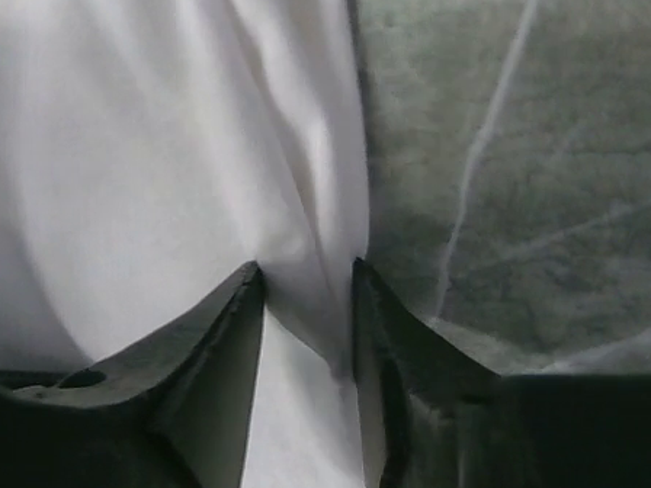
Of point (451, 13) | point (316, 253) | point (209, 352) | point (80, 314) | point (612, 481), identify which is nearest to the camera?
point (612, 481)

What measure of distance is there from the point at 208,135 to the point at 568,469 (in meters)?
0.12

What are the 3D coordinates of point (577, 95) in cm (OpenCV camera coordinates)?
(4.8, -2.8, 10.6)

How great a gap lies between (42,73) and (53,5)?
0.02 metres

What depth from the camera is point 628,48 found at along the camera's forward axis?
0.324 ft

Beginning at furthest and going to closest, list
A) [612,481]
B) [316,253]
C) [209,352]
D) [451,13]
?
[316,253] > [451,13] > [209,352] > [612,481]

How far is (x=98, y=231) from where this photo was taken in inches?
6.58

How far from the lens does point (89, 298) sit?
18.2 centimetres

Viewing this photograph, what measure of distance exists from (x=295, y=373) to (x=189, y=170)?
0.193 feet

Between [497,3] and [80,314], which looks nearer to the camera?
[497,3]

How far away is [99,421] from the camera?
4.7 centimetres

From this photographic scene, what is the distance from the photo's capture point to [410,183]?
5.20 inches

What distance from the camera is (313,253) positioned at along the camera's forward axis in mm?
134

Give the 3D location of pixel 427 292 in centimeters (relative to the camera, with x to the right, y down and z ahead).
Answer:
(2.6, 1.2, 14.5)

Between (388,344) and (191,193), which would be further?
(191,193)

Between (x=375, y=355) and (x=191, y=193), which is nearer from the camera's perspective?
(x=375, y=355)

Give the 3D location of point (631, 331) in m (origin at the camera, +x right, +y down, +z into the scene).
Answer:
(0.066, 0.019, 0.124)

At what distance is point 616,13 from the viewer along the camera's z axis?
0.318 ft

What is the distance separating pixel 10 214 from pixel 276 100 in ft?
0.35

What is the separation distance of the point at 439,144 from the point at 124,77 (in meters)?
0.08

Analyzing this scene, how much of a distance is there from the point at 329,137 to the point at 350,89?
0.01 metres

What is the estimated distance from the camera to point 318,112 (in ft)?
0.40

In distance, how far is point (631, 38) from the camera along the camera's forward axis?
0.321ft
